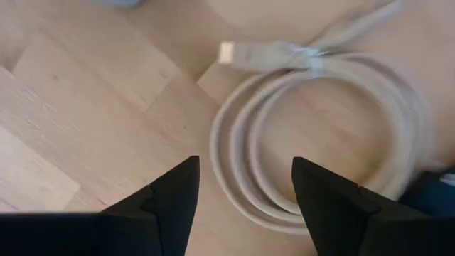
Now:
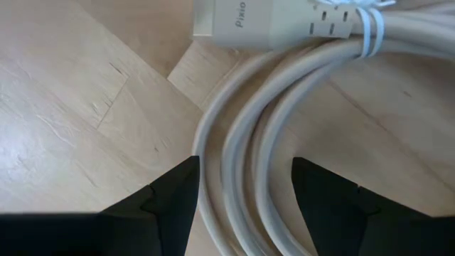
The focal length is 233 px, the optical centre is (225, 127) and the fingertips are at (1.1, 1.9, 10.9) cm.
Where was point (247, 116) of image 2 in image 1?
[247, 109]
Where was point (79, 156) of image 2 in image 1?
[130, 131]
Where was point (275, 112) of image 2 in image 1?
[262, 107]
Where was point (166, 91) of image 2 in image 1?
[195, 90]
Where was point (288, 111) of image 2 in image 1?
[269, 106]
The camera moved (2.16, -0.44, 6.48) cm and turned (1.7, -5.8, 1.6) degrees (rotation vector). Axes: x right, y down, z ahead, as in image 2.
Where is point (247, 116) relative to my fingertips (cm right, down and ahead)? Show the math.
In image 1: (247, 109)
Lens distortion: small
Without the rotation = (247, 109) rotated by (-1.7, 5.8, -1.6) degrees = (271, 115)
Parallax in x = 271 - 247 = 24 px
Pixels from centre = 271 - 225 = 46 px
Depth = (focal length · move right - pixels from centre · move ahead) / parallax = (233 · 2.16 - 46 · 6.48) / 24 = (503.28 - 298.08) / 24 = 205.2 / 24 = 8.5 cm
Right of the camera = (x - centre x) · depth / focal length = (247 - 225) · 8.5 / 233 = 0.8 cm
Down from the camera = (y - centre y) · depth / focal length = (116 - 127) · 8.5 / 233 = -0.4 cm
From the fingertips = (right, down, depth) - fingertips = (0.8, -0.4, 8.5) - (1.1, 1.9, 10.9) = (-0.3, -2.3, -2.4) cm
Would the fingertips close on that exact spot? no
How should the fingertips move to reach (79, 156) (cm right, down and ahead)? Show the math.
In image 1: (130, 131)
Lens distortion: small
Without the rotation = (130, 131) rotated by (-1.7, 5.8, -1.6) degrees = (157, 140)
Parallax in x = 157 - 79 = 78 px
Pixels from centre = 157 - 225 = -68 px
Depth = (focal length · move right - pixels from centre · move ahead) / parallax = (233 · 2.16 - (-68) · 6.48) / 78 = (503.28 - (-440.64)) / 78 = 943.92 / 78 = 12.1 cm
Right of the camera = (x - centre x) · depth / focal length = (79 - 225) · 12.1 / 233 = -7.6 cm
Down from the camera = (y - centre y) · depth / focal length = (156 - 127) · 12.1 / 233 = 1.5 cm
From the fingertips = (right, down, depth) - fingertips = (-7.6, 1.5, 12.1) - (1.1, 1.9, 10.9) = (-8.7, -0.4, 1.2) cm
Would the fingertips close on that exact spot? no
